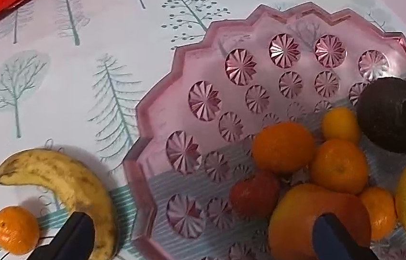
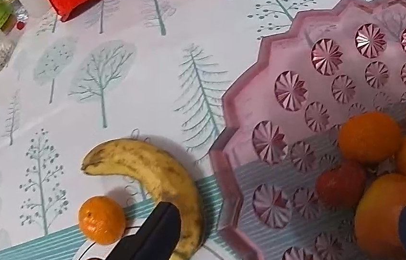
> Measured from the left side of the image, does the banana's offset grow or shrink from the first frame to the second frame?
Grow
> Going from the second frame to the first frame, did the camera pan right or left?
Right
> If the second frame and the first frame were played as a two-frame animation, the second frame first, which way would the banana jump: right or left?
Left
